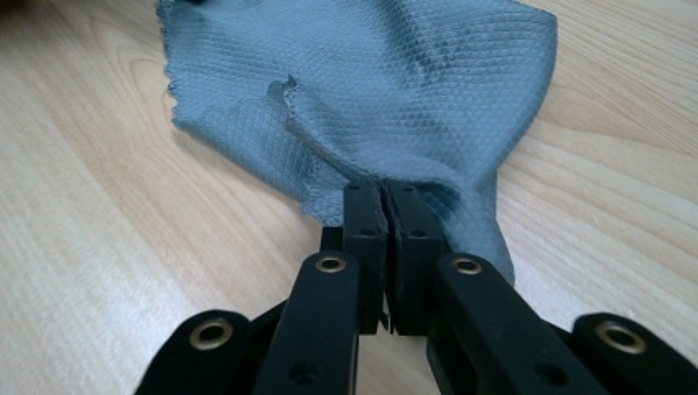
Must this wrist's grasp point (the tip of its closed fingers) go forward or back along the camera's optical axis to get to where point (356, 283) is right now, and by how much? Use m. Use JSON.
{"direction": "back", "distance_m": 0.047}

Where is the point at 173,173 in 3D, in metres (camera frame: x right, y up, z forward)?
(-0.071, 0.010, 0.146)

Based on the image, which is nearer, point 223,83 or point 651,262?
point 651,262

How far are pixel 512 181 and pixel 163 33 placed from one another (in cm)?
18.3

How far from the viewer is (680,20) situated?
182 mm

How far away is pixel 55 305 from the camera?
0.401 ft

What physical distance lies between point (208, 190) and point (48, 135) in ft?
0.269

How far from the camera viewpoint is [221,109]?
0.454 ft

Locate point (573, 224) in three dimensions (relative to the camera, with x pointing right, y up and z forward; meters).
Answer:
(0.083, -0.010, 0.132)

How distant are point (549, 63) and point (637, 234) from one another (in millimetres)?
70

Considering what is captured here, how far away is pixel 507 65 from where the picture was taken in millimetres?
131

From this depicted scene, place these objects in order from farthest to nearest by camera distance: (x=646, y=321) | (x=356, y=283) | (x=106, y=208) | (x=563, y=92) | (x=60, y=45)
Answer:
(x=60, y=45), (x=563, y=92), (x=106, y=208), (x=646, y=321), (x=356, y=283)

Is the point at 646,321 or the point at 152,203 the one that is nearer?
the point at 646,321

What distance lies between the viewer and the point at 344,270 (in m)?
0.069

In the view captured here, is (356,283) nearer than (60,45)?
Yes

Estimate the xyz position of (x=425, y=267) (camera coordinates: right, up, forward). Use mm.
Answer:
(17, -15, 77)

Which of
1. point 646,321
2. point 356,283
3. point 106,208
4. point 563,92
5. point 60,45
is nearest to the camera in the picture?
point 356,283

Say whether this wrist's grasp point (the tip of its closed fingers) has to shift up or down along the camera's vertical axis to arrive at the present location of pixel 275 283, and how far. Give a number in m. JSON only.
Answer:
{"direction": "down", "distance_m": 0.023}

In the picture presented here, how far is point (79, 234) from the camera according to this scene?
0.134 metres

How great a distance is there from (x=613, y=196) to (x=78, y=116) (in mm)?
229

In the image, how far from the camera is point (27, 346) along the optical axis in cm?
11.7

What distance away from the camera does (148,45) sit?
0.182m

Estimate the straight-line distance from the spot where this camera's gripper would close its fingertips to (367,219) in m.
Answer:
0.029

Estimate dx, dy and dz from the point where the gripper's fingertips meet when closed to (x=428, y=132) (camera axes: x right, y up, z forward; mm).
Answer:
(20, 29, 14)

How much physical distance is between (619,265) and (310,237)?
4.29 inches

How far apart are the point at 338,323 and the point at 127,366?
0.312ft

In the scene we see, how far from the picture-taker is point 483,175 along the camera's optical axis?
0.112 metres
